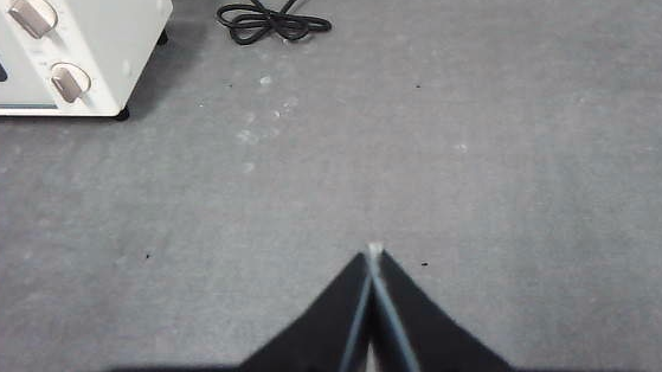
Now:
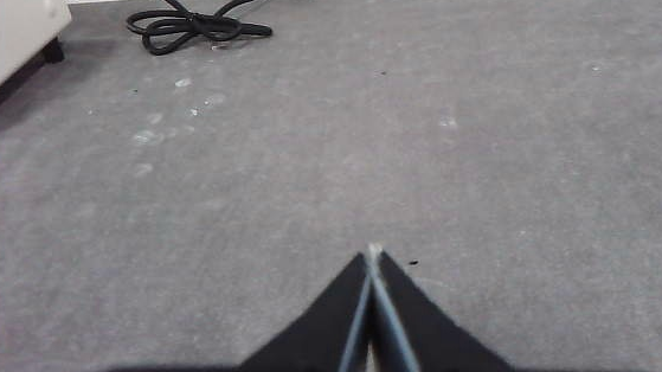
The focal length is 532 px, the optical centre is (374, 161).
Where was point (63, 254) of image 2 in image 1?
[209, 233]
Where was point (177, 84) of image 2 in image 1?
[261, 82]
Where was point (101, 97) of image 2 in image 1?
[206, 90]
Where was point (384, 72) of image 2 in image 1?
[418, 85]
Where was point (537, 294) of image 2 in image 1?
[496, 293]
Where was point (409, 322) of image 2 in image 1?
on the gripper
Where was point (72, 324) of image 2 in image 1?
[225, 284]
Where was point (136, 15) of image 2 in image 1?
[223, 8]
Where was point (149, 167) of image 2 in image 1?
[252, 166]
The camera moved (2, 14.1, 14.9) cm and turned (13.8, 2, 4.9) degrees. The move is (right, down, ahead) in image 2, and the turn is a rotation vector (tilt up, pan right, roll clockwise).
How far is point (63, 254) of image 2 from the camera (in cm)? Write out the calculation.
Same point in image 1: (209, 233)
Lens distortion: small
Without the rotation = (209, 233) rotated by (-13.8, -2, -4.9) degrees = (189, 389)
Parallax in y = 389 - 254 = 135 px
Pixels from centre = 389 - 161 = 228 px
Depth = (focal length × move down - pixels from centre × move ahead) / parallax = (532 × 14.1 - 228 × 14.9) / 135 = (7501.2 - 3397.2) / 135 = 4104 / 135 = 30.4 cm
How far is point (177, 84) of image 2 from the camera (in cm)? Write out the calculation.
Same point in image 1: (261, 82)
Lens distortion: small
Without the rotation = (261, 82) rotated by (-13.8, -2, -4.9) degrees = (241, 221)
Parallax in y = 221 - 84 = 137 px
Pixels from centre = 221 - 161 = 60 px
Depth = (focal length × move down - pixels from centre × move ahead) / parallax = (532 × 14.1 - 60 × 14.9) / 137 = (7501.2 - 894) / 137 = 6607.2 / 137 = 48.2 cm
